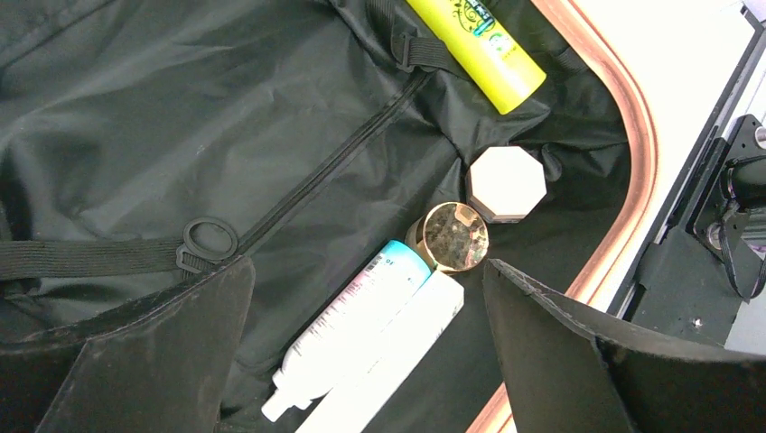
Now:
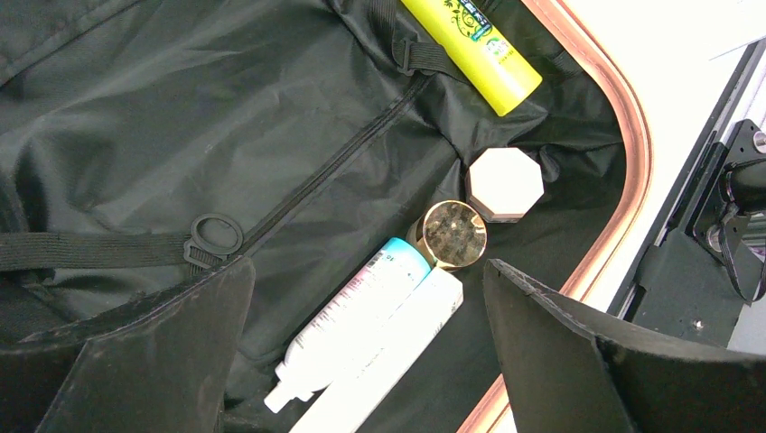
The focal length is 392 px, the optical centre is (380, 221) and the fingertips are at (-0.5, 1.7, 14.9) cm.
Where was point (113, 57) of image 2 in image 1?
[97, 53]
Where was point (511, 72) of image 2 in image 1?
[514, 69]
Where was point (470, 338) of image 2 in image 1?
[471, 343]
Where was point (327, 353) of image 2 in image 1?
[326, 359]
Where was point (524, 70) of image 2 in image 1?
[528, 67]
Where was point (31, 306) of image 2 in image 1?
[16, 317]
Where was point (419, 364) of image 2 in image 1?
[420, 370]
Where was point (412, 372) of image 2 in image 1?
[413, 378]
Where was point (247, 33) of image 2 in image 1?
[239, 27]
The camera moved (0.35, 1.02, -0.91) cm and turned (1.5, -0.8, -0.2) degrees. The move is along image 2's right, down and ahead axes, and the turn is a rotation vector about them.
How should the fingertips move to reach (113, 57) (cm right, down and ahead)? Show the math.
Same point in image 1: (97, 53)
Lens distortion: small
With the camera's turn undone = (97, 53) rotated by (-1.5, 0.8, 0.2) degrees = (109, 66)
Parallax in y = 66 - 57 = 9 px, too small to triangulate
Depth ≈ 27.8 cm
Right of the camera ≈ -19.3 cm
Down from the camera ≈ -11.8 cm
Offset = (right, down, depth) - fingertips = (-19.3, -11.8, 27.8) - (-0.5, 1.7, 14.9) = (-18.8, -13.5, 12.9) cm
Between the fingers? no
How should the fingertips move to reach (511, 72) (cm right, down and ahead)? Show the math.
Same point in image 1: (514, 69)
Lens distortion: small
With the camera's turn undone = (514, 69) rotated by (-1.5, 0.8, 0.2) degrees = (519, 80)
Parallax in x = 519 - 511 = 8 px, too small to triangulate
Depth ≈ 32.1 cm
Right of the camera = (x - centre x) * depth / focal length = (511 - 380) * 32.1 / 392 = 10.7 cm
Down from the camera = (y - centre y) * depth / focal length = (72 - 221) * 32.1 / 392 = -12.2 cm
Offset = (right, down, depth) - fingertips = (10.7, -12.2, 32.1) - (-0.5, 1.7, 14.9) = (11.2, -13.9, 17.2) cm
Between the fingers? no
